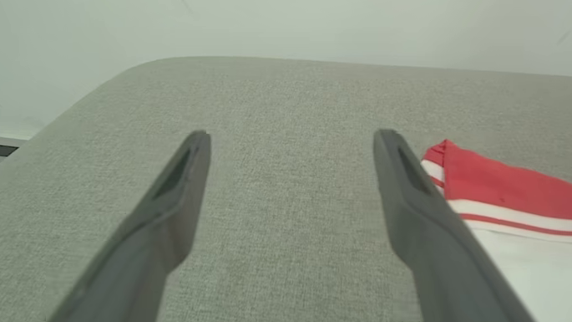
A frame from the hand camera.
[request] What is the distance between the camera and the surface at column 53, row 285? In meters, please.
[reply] 0.244 m
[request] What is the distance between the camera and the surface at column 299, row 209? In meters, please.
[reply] 0.274 m
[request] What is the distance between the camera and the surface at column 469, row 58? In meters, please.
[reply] 0.632 m
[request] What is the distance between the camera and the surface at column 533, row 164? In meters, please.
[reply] 0.299 m
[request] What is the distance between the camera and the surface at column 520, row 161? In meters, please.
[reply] 0.302 m
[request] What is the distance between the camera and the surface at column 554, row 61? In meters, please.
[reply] 0.612 m
